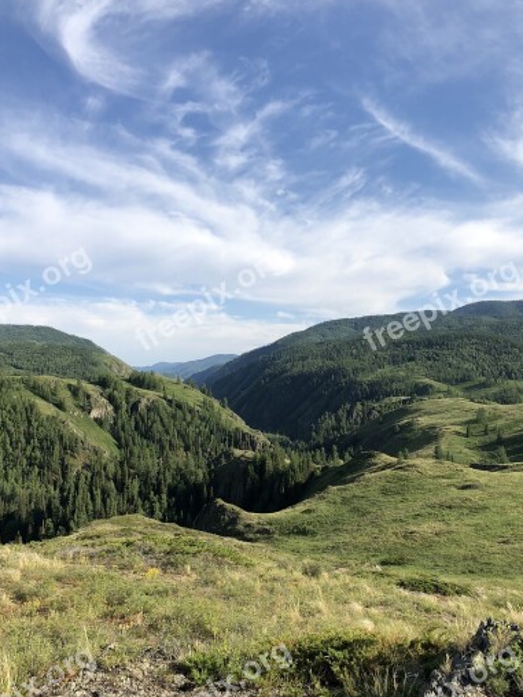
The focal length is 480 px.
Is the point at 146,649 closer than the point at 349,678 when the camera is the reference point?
No

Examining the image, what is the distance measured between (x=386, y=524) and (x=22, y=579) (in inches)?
1615

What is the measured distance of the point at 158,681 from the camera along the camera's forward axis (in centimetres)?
965

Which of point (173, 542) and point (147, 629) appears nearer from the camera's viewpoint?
point (147, 629)

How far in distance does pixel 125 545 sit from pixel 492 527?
35.7 meters

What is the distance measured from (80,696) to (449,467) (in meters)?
68.2

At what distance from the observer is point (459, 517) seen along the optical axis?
1983 inches

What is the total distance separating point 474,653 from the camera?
882cm

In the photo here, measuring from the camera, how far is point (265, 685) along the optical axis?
30.7 feet

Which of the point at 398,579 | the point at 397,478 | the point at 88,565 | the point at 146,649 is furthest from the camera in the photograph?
the point at 397,478

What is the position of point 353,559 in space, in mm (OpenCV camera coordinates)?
(8081, 18724, 42279)

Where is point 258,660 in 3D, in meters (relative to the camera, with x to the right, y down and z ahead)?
(-0.07, 6.82, 10.35)

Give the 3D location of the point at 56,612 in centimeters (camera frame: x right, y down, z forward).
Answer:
(-604, 784, 1392)

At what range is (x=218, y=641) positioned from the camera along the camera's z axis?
1236cm

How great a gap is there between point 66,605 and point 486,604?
22191 millimetres

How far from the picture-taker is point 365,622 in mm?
16125

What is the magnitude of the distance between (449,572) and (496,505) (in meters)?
17.7

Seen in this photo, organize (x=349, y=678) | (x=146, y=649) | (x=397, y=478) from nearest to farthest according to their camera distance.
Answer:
(x=349, y=678) < (x=146, y=649) < (x=397, y=478)

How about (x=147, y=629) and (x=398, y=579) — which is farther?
(x=398, y=579)

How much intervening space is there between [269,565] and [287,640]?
18791 millimetres

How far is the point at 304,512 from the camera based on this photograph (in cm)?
6112

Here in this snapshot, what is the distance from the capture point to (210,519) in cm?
7560

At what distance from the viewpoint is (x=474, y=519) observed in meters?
49.3
